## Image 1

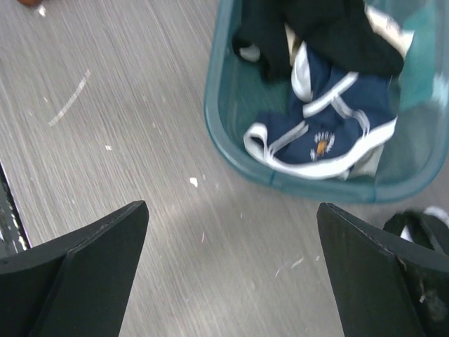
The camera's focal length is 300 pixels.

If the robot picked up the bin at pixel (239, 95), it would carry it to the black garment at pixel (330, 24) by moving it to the right in the frame.
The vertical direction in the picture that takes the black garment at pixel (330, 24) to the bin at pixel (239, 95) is down.
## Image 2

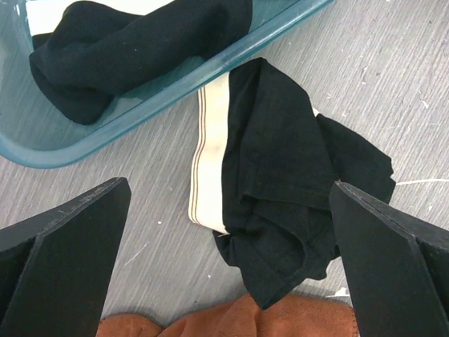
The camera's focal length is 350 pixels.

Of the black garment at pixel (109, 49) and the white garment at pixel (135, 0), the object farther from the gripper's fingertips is the white garment.
